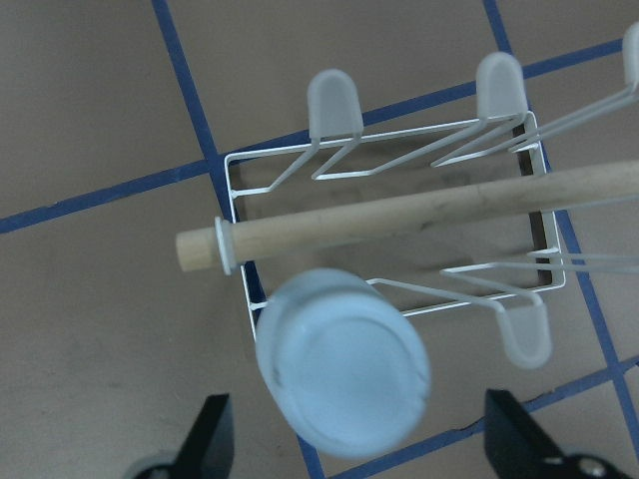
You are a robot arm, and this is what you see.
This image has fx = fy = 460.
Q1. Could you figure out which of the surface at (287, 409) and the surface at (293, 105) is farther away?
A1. surface at (293, 105)

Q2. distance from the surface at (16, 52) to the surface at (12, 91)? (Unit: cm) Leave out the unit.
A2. 2.7

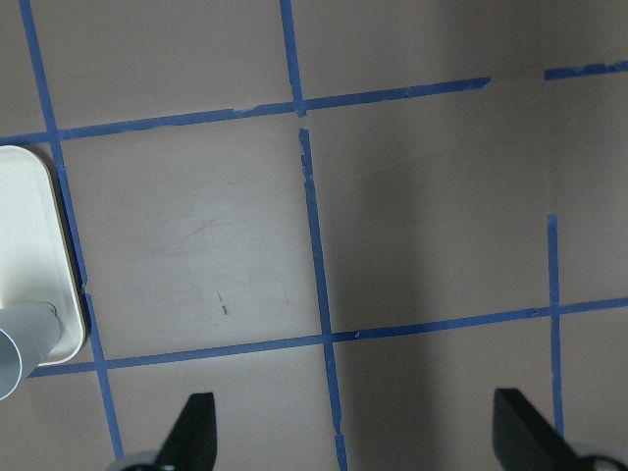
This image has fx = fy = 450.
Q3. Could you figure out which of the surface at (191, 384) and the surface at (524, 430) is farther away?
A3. surface at (191, 384)

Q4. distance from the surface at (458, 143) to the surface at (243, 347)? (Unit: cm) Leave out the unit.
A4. 30.3

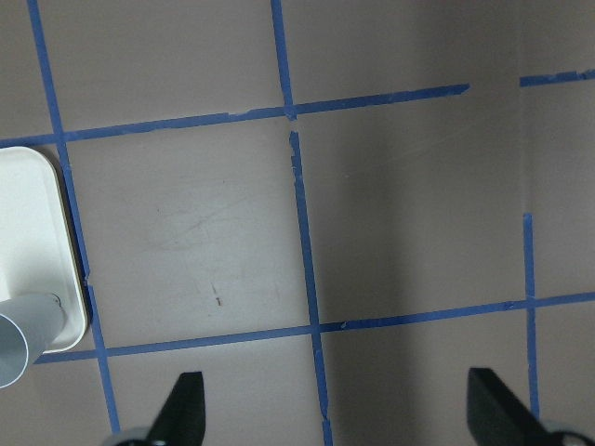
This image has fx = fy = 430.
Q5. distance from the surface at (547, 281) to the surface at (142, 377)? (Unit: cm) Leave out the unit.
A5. 46.7

